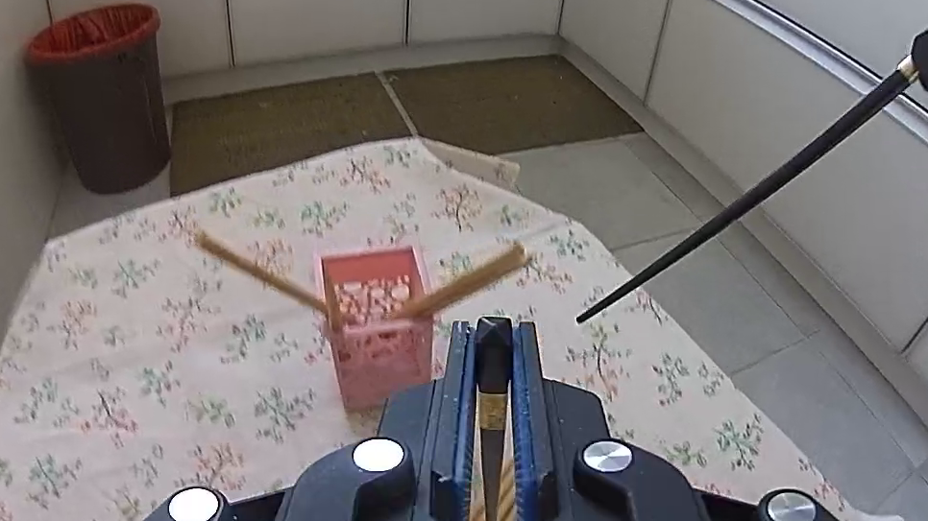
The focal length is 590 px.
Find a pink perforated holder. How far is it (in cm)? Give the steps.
Position in the image: (378, 355)
Edges: (329, 333), (432, 320)
Span in pixels = sqrt((432 - 329)^2 + (333 - 320)^2) = 104 px
True span: about 6.6 cm
Depth = focal length * true span / span in pixels = 590 * 6.6 / 104 = 37.4 cm
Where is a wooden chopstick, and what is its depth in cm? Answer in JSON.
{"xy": [307, 298], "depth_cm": 33.8}
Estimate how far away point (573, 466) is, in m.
0.079
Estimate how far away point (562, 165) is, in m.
1.160
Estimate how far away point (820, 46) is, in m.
0.778
